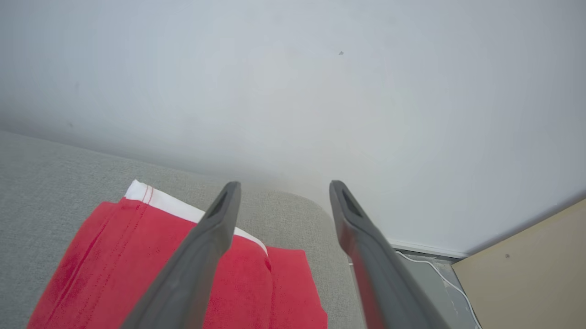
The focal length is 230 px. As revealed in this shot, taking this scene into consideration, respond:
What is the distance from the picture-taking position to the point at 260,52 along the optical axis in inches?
12.09

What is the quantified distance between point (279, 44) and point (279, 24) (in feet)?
0.077

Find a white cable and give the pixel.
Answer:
(440, 275)

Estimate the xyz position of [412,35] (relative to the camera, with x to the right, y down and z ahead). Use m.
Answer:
(0.161, -0.171, 0.295)

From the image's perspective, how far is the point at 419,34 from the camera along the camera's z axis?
0.962 ft

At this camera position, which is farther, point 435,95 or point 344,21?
point 435,95

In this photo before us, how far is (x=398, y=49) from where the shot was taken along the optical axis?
1.007 ft

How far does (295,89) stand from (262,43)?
0.082 m

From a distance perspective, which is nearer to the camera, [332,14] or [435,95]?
[332,14]

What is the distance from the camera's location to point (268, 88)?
0.349 metres

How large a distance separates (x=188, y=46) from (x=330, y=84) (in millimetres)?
205

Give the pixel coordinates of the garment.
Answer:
(138, 265)

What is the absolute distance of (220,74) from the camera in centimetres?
32.9

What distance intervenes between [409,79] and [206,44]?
0.976 ft

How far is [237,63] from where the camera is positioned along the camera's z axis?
318mm

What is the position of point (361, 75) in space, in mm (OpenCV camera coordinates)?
(103, -132, 332)

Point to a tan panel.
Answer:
(526, 265)

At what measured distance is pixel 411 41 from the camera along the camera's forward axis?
0.300 m

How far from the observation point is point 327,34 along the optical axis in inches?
11.58
